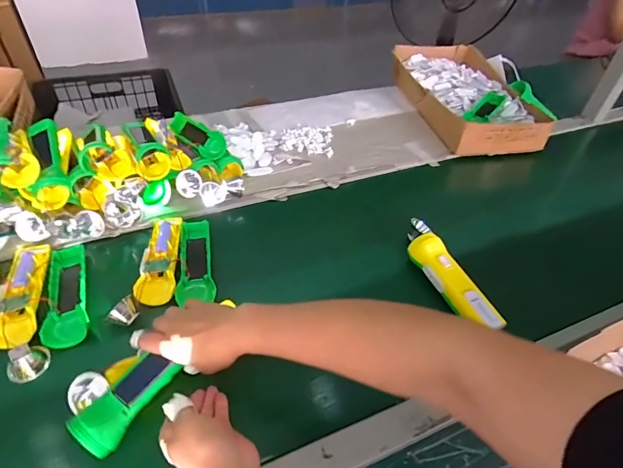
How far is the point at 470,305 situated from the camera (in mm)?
512

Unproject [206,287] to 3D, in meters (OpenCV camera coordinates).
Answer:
(-0.144, 0.074, 0.539)

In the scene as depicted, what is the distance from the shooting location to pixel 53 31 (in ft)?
7.209

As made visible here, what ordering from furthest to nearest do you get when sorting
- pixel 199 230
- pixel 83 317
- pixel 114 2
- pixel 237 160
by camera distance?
pixel 114 2, pixel 237 160, pixel 199 230, pixel 83 317

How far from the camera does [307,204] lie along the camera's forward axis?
0.753 m

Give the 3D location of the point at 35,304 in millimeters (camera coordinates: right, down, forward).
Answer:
(-353, 90, 504)

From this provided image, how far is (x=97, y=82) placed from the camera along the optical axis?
1197mm

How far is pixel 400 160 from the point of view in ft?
2.589

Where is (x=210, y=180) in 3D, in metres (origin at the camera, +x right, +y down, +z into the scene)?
(-0.175, -0.093, 0.685)

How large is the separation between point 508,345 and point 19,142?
681mm

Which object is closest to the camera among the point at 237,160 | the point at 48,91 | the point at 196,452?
the point at 196,452

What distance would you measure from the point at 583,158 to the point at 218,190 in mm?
862

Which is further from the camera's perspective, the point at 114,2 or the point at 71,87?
the point at 114,2

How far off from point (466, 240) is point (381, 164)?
1.533 feet

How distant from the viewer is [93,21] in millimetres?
2237

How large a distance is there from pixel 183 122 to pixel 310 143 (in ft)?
0.823

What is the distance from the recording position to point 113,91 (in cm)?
121.5

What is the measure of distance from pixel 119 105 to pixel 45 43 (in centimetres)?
147.9

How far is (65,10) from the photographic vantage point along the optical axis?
2.156m

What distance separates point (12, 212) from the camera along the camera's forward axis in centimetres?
59.2

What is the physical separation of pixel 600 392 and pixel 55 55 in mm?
2855

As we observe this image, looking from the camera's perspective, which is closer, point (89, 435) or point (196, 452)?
point (196, 452)

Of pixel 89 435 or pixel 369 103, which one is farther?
pixel 369 103
